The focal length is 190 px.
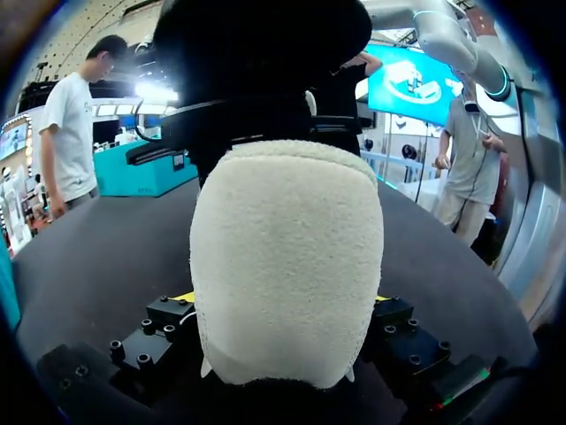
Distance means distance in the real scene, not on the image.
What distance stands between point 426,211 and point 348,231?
460mm

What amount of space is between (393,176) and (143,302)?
3.973 m

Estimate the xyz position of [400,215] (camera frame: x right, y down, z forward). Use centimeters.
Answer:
(24.0, -0.2, 32.5)

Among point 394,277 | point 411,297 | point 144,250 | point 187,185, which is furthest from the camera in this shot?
point 187,185

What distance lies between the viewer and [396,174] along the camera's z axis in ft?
10.183

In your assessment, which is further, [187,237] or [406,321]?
[187,237]

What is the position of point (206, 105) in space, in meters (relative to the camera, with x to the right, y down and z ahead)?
(-0.034, -0.051, 0.070)

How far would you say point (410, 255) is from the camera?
203 millimetres

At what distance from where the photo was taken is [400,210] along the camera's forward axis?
0.353 metres

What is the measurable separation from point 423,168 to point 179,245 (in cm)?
196.0

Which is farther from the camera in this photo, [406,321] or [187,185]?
[187,185]

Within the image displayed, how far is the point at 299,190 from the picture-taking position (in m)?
0.046

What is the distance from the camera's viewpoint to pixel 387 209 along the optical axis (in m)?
0.353

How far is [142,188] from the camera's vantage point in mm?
359

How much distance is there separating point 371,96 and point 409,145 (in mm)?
2456

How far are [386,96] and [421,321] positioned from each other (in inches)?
62.34

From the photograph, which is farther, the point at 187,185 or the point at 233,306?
the point at 187,185

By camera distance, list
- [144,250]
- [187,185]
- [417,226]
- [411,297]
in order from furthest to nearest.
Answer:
[187,185]
[417,226]
[144,250]
[411,297]

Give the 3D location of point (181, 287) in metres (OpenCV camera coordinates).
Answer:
(-0.092, 0.065, 0.147)

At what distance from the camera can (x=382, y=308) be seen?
6.3cm

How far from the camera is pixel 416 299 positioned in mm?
134

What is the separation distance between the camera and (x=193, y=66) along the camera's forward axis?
0.052 metres

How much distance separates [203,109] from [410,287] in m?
0.224
